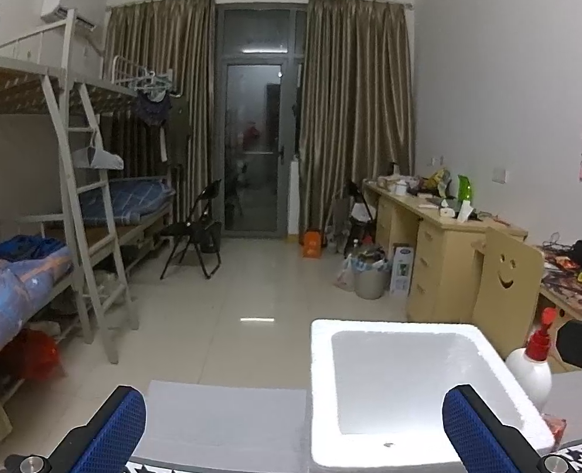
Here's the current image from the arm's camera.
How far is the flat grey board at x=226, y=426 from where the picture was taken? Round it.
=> around 0.4 m
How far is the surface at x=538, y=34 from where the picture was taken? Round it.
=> around 1.4 m
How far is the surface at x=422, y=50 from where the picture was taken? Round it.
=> around 3.2 m
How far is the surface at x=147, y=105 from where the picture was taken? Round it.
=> around 2.5 m
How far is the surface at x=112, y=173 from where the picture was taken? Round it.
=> around 3.5 m
